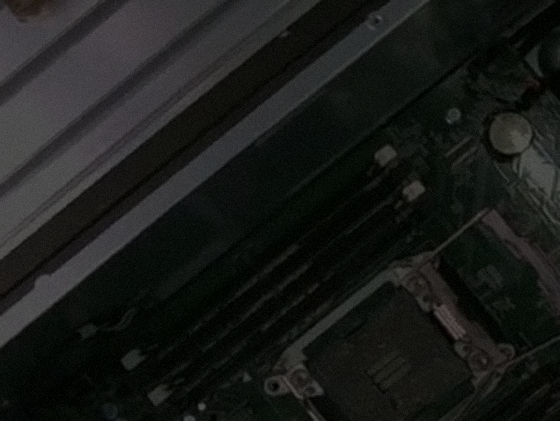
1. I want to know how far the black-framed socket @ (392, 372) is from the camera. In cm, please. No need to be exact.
33 cm.
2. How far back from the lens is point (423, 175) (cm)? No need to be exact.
35 cm.
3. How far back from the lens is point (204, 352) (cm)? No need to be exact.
34 cm.
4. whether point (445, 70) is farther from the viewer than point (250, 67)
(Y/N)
Y.
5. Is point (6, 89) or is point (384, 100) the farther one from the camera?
Point (6, 89).
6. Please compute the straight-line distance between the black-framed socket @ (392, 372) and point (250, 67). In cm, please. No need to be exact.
18 cm.
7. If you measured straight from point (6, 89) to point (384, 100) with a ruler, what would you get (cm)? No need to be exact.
20 cm.
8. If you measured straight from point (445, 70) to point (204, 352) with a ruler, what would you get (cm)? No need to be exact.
17 cm.
